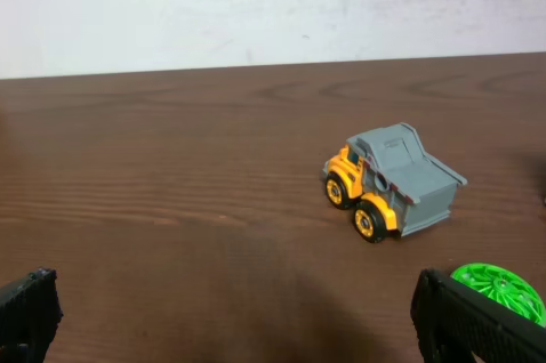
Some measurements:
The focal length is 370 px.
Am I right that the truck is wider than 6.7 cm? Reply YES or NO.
YES
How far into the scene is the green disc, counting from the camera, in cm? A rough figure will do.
23 cm
